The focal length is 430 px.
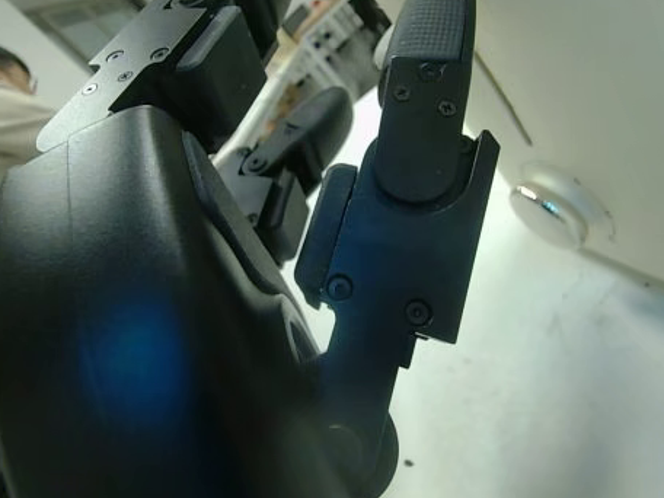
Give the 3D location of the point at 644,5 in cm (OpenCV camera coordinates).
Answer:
(5.4, -4.2, 7.3)

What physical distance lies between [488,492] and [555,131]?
0.104 m

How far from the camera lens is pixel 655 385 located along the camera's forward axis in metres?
0.120

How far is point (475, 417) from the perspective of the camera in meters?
0.150

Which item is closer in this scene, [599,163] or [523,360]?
[599,163]

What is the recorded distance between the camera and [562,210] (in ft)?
0.394

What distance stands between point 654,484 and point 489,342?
64 millimetres

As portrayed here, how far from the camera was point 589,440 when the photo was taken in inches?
4.83

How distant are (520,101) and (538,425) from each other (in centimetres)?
9.5

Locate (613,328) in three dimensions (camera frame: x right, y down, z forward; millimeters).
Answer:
(86, 24, 137)

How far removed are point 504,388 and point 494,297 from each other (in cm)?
3.9

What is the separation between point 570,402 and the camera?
13.2cm

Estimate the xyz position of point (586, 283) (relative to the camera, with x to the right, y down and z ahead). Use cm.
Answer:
(8.7, 1.2, 15.3)

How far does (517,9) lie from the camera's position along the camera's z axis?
8.9cm

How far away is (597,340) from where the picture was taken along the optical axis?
0.138m

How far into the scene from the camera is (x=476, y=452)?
0.142 m

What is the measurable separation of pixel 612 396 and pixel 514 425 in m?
0.029

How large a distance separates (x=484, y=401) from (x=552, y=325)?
35 mm

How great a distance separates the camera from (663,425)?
0.372 feet
